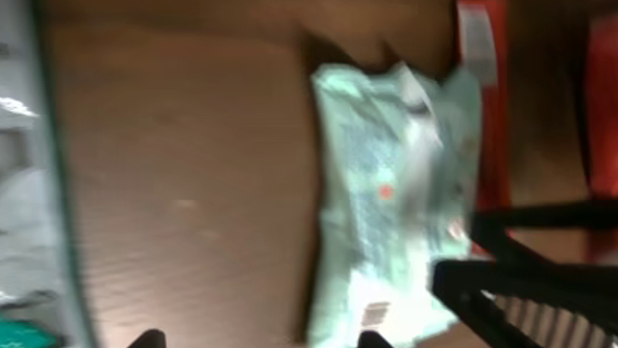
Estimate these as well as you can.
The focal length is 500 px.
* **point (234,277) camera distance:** 21.1 centimetres
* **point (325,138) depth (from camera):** 19.7 centimetres
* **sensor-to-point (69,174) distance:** 17.5 centimetres
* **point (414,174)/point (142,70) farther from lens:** point (414,174)
